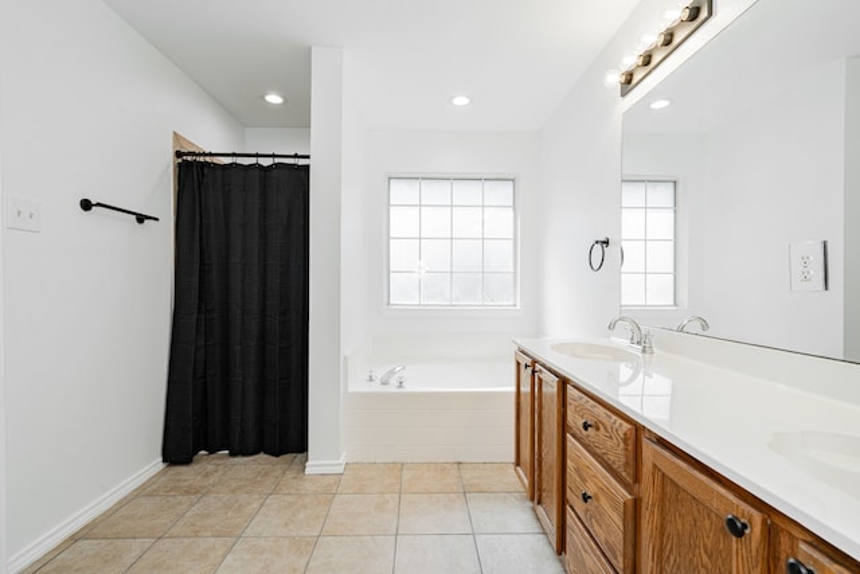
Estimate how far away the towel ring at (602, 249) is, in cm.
236.0
